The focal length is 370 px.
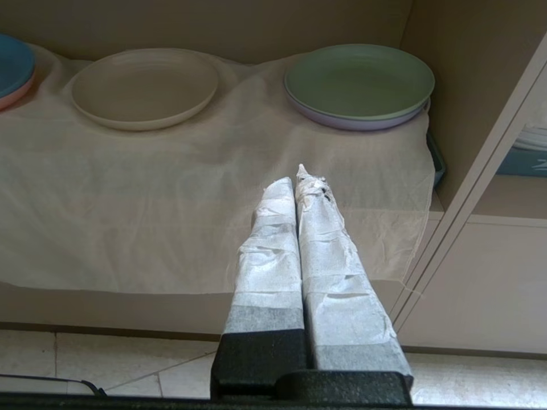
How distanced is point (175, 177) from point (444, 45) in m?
0.38

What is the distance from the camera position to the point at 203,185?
17.34 inches

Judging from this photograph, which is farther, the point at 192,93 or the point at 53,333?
the point at 53,333

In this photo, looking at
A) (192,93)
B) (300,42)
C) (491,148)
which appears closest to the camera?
(491,148)

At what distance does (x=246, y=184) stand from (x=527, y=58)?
0.30 meters

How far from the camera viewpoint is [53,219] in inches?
18.46

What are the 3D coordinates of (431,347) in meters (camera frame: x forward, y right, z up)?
(0.706, 0.304, -0.274)

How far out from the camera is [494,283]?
55.8 cm

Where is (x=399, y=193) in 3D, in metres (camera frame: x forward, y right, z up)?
(0.450, 0.154, 0.014)

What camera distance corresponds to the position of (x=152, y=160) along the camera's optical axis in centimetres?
43.4

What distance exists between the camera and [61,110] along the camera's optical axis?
465mm

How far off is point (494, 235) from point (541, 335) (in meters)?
0.32

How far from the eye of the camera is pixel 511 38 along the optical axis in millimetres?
351

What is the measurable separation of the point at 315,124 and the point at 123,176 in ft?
0.80

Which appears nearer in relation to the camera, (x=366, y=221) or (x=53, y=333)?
(x=366, y=221)

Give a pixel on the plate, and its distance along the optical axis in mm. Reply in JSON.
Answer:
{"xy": [143, 87], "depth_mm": 513}

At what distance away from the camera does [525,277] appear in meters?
0.54

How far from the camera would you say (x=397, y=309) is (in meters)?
0.61
